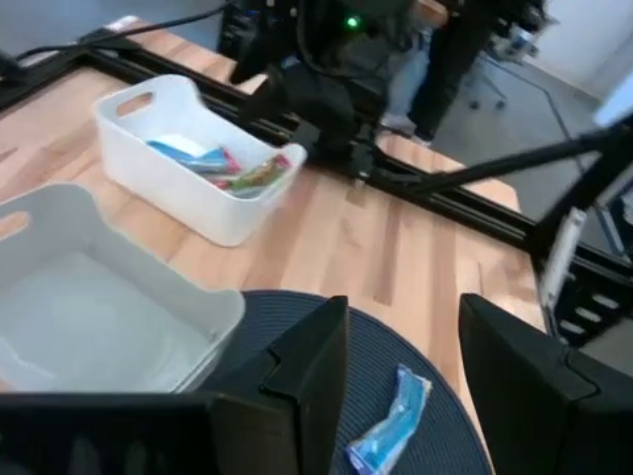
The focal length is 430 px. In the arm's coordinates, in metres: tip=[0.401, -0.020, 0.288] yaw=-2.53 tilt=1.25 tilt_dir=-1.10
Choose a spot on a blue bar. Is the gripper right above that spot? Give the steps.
Blue bar: at (392, 422)
Going straight down, the gripper lands: below the picture
Offset right in the picture ≈ 0.121 m
Offset up in the picture ≈ 0.117 m
Picture right, in the arm's axes = (cos(yaw), sin(yaw)) = (cos(-2.53), sin(-2.53)) = (-0.819, -0.574)
Picture up, in the arm's axes = (-sin(yaw), cos(yaw)) = (0.574, -0.819)
Move = offset right × picture right + offset up × picture up = 0.121 × (-0.819, -0.574) + 0.117 × (0.574, -0.819) = (-0.032, -0.165) m
Goal = tip + move = (0.401, -0.020) + (-0.032, -0.165) = (0.369, -0.185) m
Distance to move = √((-0.032)² + (-0.165)²) = 0.168 m
Lined up (within 0.02 m)? 0.168 ≥ 0.02, so no
